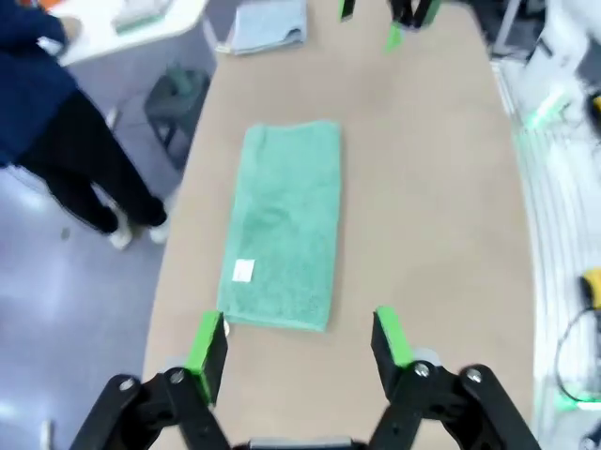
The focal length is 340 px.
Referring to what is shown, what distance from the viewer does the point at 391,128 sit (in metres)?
0.560

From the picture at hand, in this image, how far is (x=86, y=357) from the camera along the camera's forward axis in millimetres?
1395

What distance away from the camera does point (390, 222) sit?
0.503 meters

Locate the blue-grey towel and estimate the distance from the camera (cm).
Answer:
(269, 24), 67.9 cm

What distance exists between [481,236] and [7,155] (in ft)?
3.774

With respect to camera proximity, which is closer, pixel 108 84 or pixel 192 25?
pixel 192 25

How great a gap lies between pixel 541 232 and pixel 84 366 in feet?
6.210

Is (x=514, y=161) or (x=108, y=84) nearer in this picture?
(x=514, y=161)

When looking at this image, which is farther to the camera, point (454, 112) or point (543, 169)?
point (543, 169)

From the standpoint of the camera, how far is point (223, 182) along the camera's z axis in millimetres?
568

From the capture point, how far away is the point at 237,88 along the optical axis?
0.644 m

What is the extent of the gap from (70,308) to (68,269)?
230 mm

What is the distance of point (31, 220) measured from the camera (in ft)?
5.830

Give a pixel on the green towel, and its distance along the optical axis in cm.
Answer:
(283, 226), 52.0 cm

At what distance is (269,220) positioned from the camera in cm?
52.7

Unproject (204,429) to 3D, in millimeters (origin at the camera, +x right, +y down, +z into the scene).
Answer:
(-25, 53, 79)

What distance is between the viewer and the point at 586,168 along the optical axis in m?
0.624

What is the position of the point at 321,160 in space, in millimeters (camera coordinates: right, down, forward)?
(37, -117, 552)

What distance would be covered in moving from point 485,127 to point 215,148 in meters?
0.496
